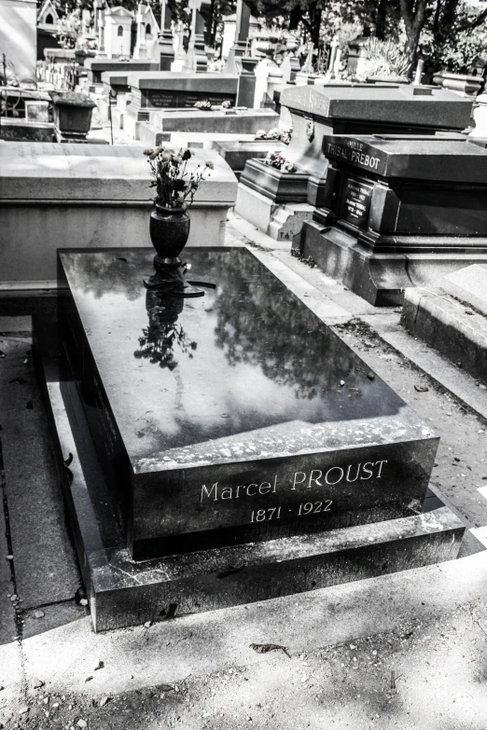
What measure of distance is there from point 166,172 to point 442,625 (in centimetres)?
370

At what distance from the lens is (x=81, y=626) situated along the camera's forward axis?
128 inches

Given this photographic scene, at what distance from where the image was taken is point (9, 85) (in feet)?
65.1

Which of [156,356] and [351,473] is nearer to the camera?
[351,473]

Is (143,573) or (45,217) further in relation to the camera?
(45,217)

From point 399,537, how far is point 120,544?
1482mm

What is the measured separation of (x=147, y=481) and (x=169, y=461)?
141 millimetres

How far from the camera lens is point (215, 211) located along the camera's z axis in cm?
704

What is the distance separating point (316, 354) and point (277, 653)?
1940 millimetres

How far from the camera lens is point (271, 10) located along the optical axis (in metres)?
44.8

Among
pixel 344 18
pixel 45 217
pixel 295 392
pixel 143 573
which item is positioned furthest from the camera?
pixel 344 18

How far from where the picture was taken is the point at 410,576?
148 inches

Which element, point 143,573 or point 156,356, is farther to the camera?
point 156,356

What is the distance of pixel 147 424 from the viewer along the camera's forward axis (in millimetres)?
3508

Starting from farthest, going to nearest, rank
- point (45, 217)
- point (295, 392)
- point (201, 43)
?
1. point (201, 43)
2. point (45, 217)
3. point (295, 392)

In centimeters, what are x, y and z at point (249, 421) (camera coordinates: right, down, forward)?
(3, 30, 360)

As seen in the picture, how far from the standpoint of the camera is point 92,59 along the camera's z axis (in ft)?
97.8

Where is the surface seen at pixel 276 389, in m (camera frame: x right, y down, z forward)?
(0.19, 0.14, 3.97)

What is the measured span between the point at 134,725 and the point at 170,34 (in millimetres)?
28571

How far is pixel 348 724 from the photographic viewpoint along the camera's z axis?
113 inches

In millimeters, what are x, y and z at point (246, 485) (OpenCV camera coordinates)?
(16, 591, 3346)

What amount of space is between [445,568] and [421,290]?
384cm

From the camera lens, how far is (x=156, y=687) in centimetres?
297
